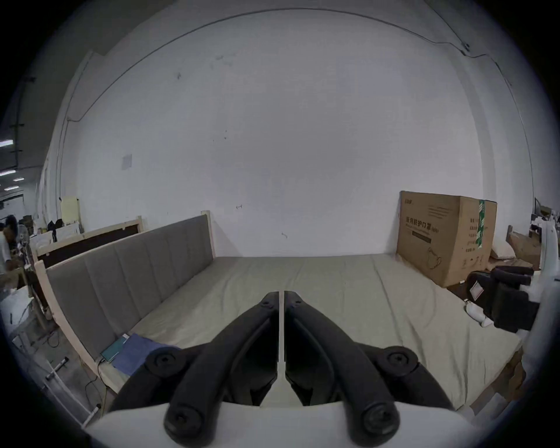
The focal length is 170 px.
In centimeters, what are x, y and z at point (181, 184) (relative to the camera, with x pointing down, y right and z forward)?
(-34.0, -83.2, 121.6)

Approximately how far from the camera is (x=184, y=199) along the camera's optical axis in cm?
124.0

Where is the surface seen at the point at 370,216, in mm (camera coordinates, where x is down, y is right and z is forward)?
(-61, 679, 1127)

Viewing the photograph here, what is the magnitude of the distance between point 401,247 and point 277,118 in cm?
136.0

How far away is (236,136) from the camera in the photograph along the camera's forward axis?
3.628 ft

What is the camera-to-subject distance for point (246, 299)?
2.350 feet

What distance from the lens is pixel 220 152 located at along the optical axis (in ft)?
3.742

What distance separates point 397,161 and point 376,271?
84.6cm

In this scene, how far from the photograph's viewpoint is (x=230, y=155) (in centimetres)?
113.9

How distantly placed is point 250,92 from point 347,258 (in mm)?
1477

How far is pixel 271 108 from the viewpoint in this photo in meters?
1.040

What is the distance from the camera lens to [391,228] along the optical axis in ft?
3.684

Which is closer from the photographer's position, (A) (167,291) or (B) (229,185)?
(A) (167,291)

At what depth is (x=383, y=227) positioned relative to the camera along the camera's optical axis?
1.129 m

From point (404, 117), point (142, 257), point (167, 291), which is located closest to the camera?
point (142, 257)

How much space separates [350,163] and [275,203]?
0.621 meters

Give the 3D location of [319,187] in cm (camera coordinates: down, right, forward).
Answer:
(-26.1, 27.6, 113.0)

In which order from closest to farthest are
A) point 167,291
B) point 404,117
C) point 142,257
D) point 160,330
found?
point 160,330 → point 142,257 → point 167,291 → point 404,117

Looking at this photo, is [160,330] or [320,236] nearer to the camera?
[160,330]

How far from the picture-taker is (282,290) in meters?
0.783

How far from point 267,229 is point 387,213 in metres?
0.935

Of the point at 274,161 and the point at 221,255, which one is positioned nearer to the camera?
the point at 274,161

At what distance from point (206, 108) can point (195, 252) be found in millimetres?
1146
